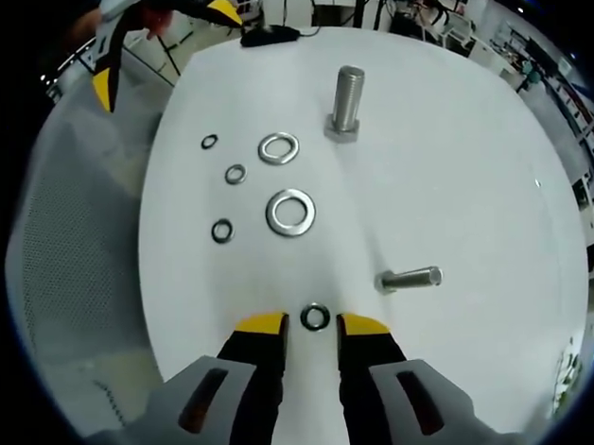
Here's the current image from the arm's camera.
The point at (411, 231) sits 136 millimetres from the camera.
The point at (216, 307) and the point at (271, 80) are 252 millimetres apart.
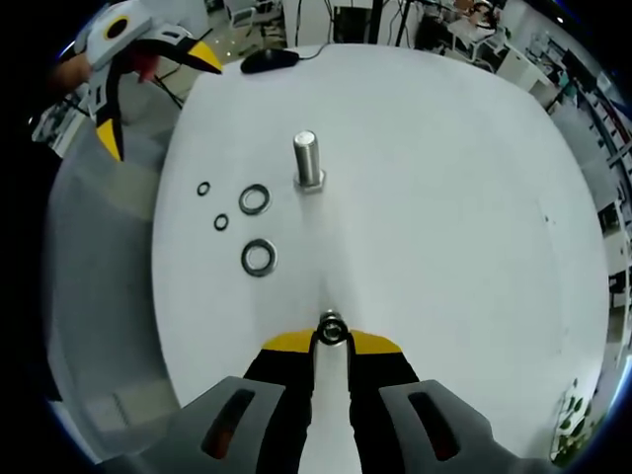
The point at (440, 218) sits 198 millimetres from the camera.
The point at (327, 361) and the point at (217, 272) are 134 millimetres apart.
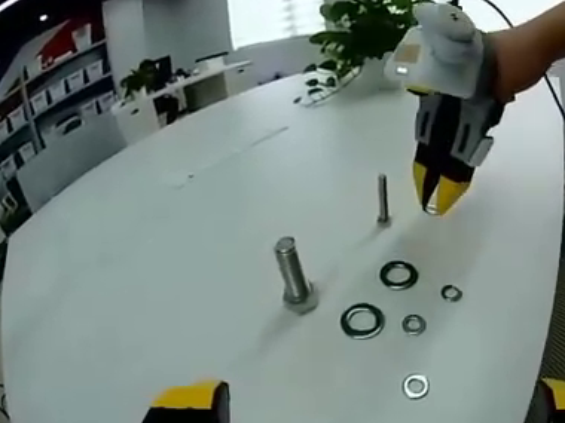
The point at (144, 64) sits 2937 millimetres from the camera.
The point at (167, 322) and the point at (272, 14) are 3808 millimetres apart.
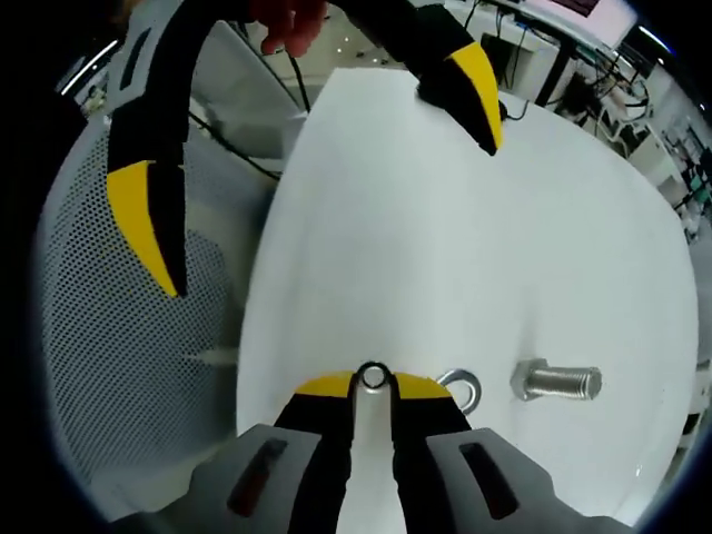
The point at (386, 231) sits 168 millimetres from the camera.
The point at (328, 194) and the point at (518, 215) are 164 millimetres apart.
